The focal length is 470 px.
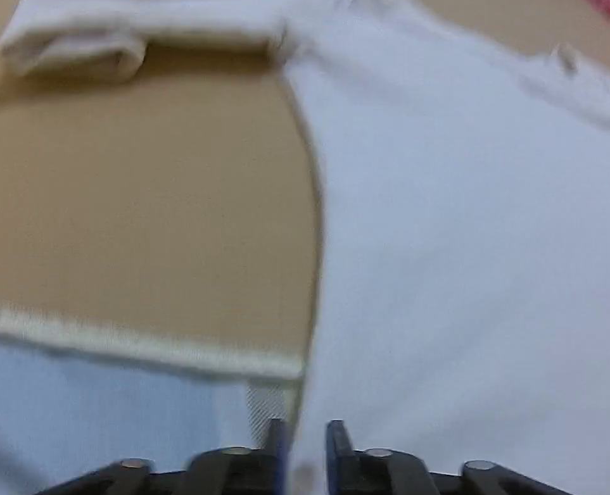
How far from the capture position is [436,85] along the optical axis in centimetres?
38.5

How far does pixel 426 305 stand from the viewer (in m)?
0.253

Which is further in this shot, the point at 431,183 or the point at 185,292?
the point at 431,183

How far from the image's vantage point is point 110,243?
23.9cm

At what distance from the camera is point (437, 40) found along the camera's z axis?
44.9cm

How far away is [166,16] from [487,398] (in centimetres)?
33.1

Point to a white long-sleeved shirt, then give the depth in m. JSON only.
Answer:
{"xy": [500, 249], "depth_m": 0.292}

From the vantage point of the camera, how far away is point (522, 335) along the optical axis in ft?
0.841

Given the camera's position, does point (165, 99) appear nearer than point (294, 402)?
No

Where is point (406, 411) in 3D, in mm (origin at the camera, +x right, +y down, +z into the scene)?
(48, 76, 213)

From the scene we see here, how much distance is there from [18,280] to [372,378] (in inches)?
7.31

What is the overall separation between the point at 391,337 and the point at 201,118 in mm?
193

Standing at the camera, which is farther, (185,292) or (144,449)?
(185,292)

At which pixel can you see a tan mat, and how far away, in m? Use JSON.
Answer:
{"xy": [101, 198], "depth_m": 0.256}

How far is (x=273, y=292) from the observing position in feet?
0.795

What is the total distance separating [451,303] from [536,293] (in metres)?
0.068

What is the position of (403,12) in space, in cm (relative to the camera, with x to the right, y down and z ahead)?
(10.3, -25.7, 46.5)

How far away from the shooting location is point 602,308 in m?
0.287

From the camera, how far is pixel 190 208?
0.264 metres
